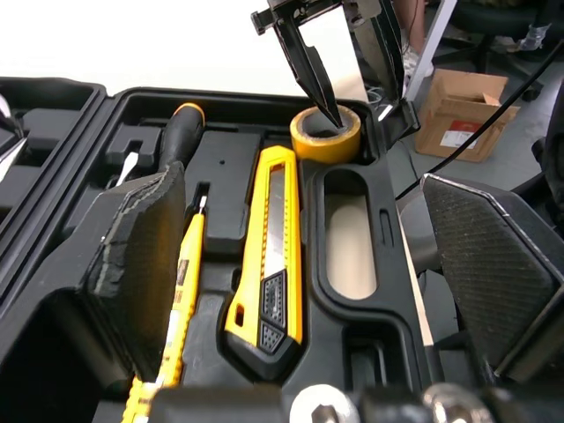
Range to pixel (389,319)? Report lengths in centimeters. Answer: Maybe 15.2 cm.
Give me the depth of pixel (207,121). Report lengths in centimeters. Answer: Roughly 25.5 cm from the viewpoint.
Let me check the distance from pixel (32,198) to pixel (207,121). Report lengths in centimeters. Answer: About 12.2 cm apart.
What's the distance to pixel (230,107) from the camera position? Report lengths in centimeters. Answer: Around 24.8 cm.
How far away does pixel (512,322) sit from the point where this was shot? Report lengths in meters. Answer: I'd estimate 0.065 m.
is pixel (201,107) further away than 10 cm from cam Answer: Yep.
